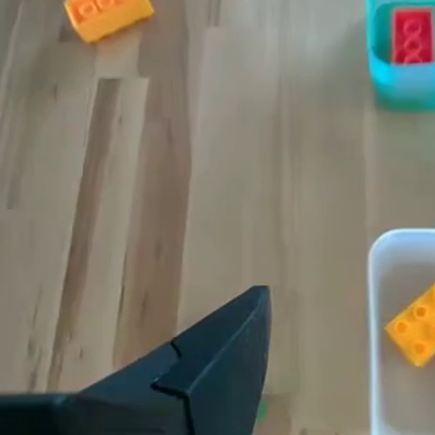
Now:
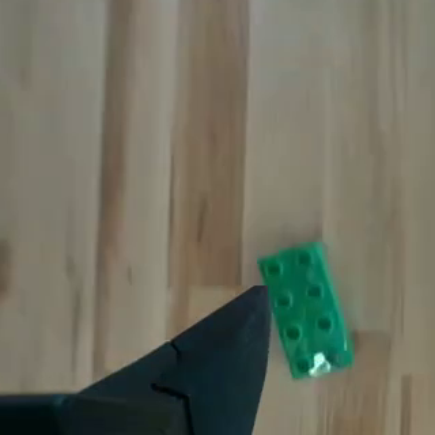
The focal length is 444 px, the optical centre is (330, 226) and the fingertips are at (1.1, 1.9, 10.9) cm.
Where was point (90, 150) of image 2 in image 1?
[60, 256]
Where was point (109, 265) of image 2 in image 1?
[64, 346]
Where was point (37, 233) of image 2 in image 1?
[7, 321]
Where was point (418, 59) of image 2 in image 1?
[309, 190]
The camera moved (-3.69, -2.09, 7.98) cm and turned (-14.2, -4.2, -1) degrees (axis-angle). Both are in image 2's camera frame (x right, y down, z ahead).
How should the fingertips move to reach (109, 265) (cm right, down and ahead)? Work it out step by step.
In image 1: (64, 346)
Lens distortion: small
Corrected for the turn = (64, 346) rotated by (14.2, 4.2, 1) degrees = (113, 227)
Shift in y = 227 - 265 = -38 px
Pixels from centre = 227 - 226 = 1 px
Depth = (focal length * move down - pixels from centre * move ahead) / shift = (444 * (-2.09) - 1 * 7.98) / (-38) = (-927.96 - 7.98) / (-38) = -935.94 / (-38) = 24.6 cm
Right of the camera ~ -12.4 cm
Down from the camera ~ 2.2 cm
From the fingertips = (right, down, depth) - fingertips = (-12.4, 2.2, 24.6) - (1.1, 1.9, 10.9) = (-13.5, 0.3, 13.7) cm
Between the fingers? no
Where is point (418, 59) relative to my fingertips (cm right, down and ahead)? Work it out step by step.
In image 1: (309, 190)
Lens distortion: small
Corrected for the turn = (309, 190) rotated by (14.2, 4.2, 1) degrees = (343, 74)
Shift in x = 343 - 418 = -75 px
Pixels from centre = 343 - 330 = 13 px
Depth = (focal length * move right - pixels from centre * move ahead) / shift = (444 * (-3.69) - 13 * 7.98) / (-75) = (-1638.36 - 103.74) / (-75) = -1742.1 / (-75) = 23.2 cm
Right of the camera = (x - centre x) * depth / focal length = (418 - 330) * 23.2 / 444 = 4.6 cm
Down from the camera = (y - centre y) * depth / focal length = (59 - 226) * 23.2 / 444 = -8.7 cm
From the fingertips = (right, down, depth) - fingertips = (4.6, -8.7, 23.2) - (1.1, 1.9, 10.9) = (3.5, -10.6, 12.3) cm
Between the fingers? no
